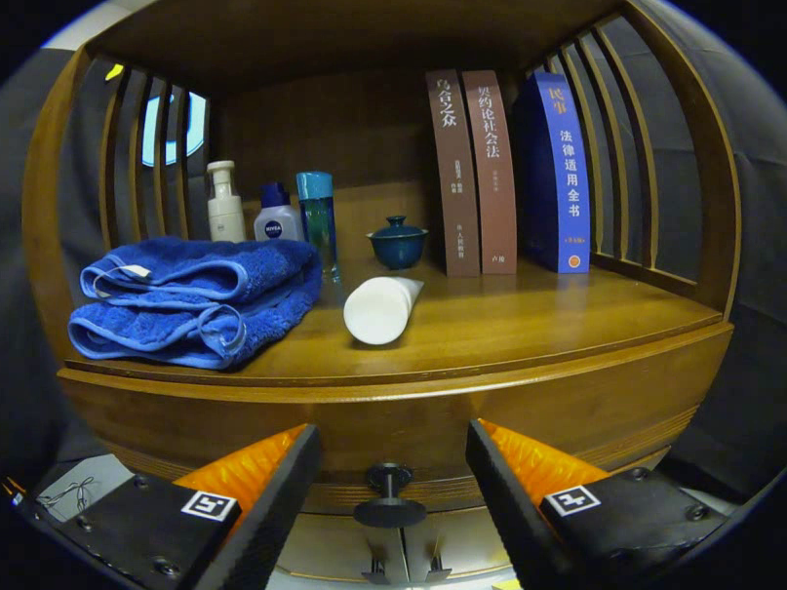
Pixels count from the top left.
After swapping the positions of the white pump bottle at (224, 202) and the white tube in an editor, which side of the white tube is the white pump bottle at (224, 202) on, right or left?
Right
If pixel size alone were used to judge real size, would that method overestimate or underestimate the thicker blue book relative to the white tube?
Underestimate
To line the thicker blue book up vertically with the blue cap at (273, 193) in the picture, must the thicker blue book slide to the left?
Yes
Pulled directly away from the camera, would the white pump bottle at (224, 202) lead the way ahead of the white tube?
Yes
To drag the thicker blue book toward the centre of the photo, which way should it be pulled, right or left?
Left
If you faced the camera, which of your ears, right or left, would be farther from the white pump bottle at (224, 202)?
Left
